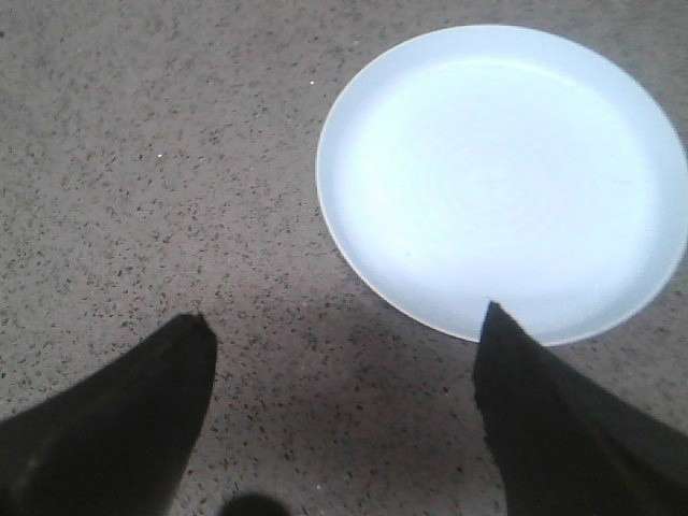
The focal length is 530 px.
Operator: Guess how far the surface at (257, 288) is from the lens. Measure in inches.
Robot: 10.8 in
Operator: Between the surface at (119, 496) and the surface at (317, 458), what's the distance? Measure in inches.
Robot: 6.7 in
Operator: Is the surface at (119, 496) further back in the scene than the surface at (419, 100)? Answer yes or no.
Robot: no
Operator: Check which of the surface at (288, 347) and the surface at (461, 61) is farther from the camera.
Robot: the surface at (461, 61)
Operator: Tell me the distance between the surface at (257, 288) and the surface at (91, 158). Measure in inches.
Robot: 5.4 in
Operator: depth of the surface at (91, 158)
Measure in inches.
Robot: 12.6 in
